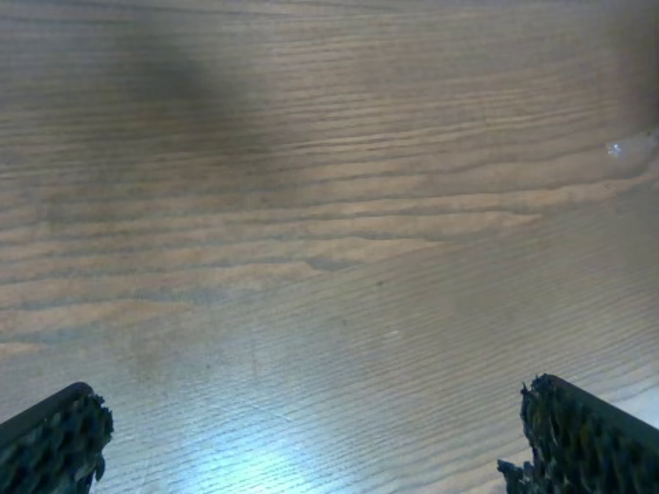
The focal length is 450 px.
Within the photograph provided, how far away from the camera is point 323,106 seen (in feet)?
1.064

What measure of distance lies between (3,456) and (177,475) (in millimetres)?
223

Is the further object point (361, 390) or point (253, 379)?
point (361, 390)

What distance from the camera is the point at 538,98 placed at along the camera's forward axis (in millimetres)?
397

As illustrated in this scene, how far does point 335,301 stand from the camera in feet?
1.004

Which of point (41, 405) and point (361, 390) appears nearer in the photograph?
point (41, 405)

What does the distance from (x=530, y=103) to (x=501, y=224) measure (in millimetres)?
117

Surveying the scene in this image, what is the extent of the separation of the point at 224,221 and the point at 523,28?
0.323 metres

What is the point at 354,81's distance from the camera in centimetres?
33.6

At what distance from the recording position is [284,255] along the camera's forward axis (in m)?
0.298

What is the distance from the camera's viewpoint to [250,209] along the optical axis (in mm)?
295

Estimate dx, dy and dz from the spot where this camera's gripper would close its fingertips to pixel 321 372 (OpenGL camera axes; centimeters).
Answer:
(-0.1, -4.9, -20.0)

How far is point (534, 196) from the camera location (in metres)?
0.379

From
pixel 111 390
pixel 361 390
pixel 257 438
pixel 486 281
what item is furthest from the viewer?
pixel 486 281

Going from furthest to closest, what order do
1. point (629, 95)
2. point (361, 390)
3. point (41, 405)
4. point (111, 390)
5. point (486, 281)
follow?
point (629, 95), point (486, 281), point (361, 390), point (111, 390), point (41, 405)

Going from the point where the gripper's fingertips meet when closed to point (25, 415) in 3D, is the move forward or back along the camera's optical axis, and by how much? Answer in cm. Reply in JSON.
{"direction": "back", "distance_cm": 2.2}

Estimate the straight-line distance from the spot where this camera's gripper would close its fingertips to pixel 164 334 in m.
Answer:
0.197

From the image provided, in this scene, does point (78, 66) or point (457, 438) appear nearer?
point (78, 66)

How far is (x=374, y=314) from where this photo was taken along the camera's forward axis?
31.4 centimetres

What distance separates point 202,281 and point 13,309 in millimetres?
105

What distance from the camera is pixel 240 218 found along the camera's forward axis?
29.2 cm

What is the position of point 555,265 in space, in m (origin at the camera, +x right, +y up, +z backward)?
(0.187, -0.015, -0.376)

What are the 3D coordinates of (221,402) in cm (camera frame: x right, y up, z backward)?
(-6.6, -9.6, -27.1)

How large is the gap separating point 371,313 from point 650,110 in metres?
0.362

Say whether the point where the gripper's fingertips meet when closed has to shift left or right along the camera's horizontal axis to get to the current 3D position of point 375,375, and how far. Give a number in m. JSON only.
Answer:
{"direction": "right", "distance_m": 0.036}

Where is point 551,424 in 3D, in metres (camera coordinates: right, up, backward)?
(0.043, -0.034, -0.087)

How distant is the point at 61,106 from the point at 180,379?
0.181 m
